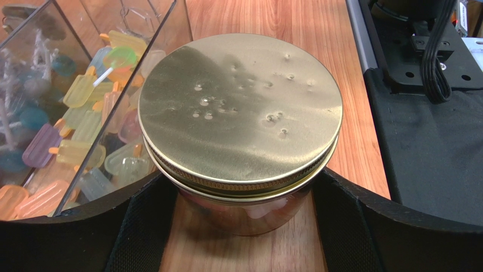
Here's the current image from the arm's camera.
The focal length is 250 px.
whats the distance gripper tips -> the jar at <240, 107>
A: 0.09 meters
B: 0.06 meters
B
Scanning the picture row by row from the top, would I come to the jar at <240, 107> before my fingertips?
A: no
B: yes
B
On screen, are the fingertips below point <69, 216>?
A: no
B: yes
A
